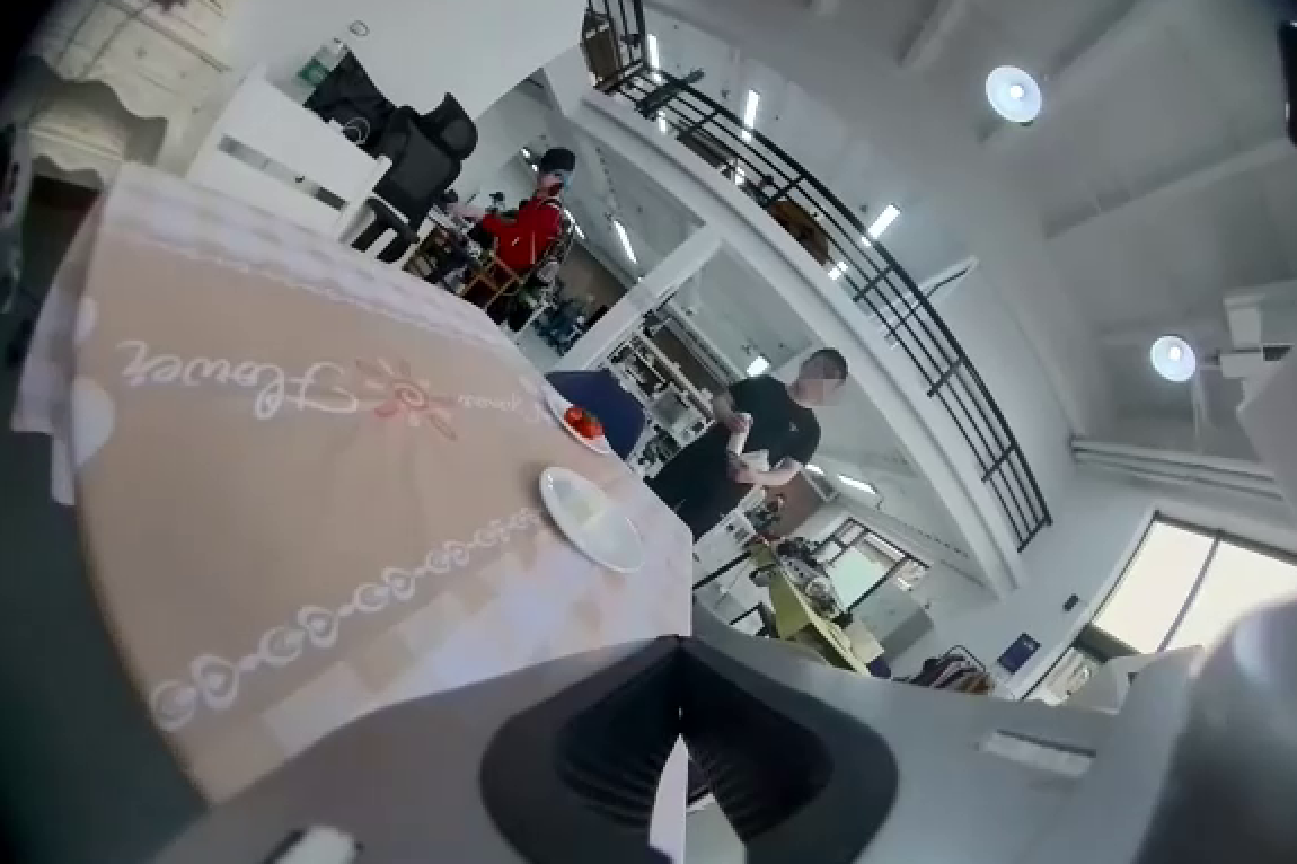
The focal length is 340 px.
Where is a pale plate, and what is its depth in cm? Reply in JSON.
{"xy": [592, 519], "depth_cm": 38.5}
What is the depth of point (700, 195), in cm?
263.9
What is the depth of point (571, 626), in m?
0.224
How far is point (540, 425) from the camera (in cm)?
46.8
